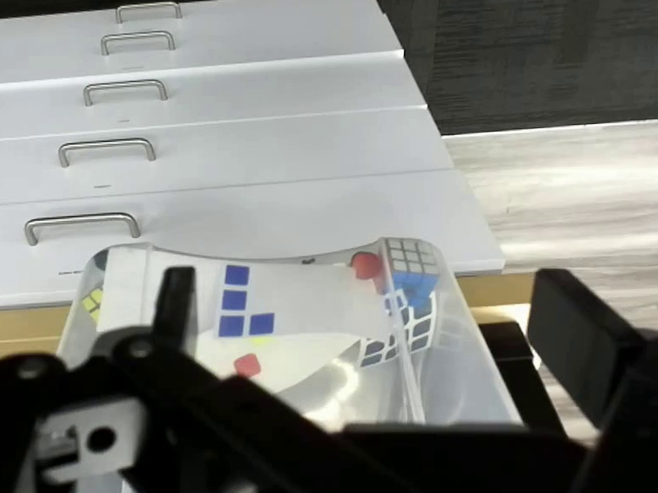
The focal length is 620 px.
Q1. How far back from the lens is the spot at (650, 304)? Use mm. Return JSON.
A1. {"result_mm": 1867}

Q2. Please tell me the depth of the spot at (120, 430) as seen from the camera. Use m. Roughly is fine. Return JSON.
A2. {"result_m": 0.11}

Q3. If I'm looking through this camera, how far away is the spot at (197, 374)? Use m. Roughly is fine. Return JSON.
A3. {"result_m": 0.10}

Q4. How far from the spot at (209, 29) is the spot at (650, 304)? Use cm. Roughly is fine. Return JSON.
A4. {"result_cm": 149}

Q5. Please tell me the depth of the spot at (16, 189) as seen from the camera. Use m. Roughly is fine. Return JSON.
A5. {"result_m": 0.64}

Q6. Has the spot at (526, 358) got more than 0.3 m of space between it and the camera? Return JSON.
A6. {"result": true}

